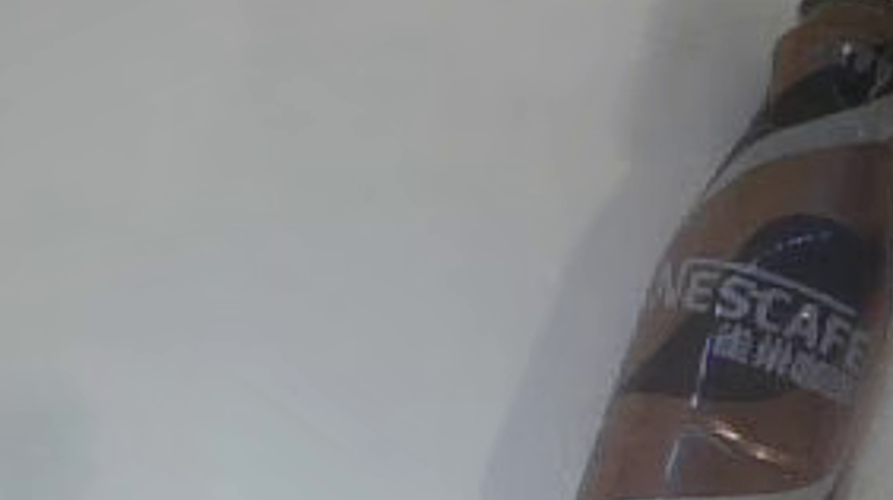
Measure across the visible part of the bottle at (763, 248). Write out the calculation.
True size ≈ 4.9 cm
Opposite edges: (686, 223), (890, 291)
Size in pixels = sqrt((890 - 686)^2 + (291 - 223)^2) = 215 px
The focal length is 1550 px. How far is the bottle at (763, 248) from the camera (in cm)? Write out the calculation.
Distance from the camera = focal length * true size / size in pixels = 1550 * 4.9 / 215 = 35.3 cm
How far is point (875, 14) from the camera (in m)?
0.371
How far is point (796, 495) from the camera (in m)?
0.340
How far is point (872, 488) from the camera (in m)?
0.397
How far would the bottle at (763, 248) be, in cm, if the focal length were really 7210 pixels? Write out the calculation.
Distance from the camera = focal length * true size / size in pixels = 7210 * 4.9 / 215 = 164.3 cm
